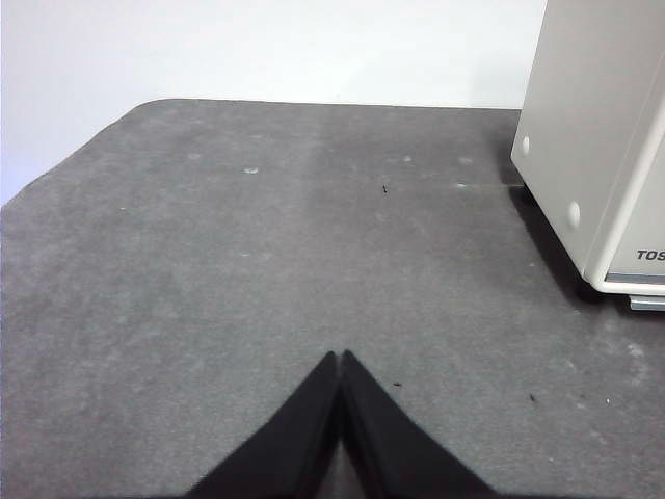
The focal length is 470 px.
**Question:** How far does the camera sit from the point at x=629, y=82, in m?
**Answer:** 0.261 meters

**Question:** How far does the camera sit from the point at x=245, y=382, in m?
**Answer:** 0.265 meters

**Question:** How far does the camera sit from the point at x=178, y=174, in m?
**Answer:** 0.491 meters

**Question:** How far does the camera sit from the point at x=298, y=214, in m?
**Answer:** 0.425 meters

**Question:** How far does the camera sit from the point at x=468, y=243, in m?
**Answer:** 0.390 meters

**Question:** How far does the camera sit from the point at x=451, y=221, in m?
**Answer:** 0.420 meters

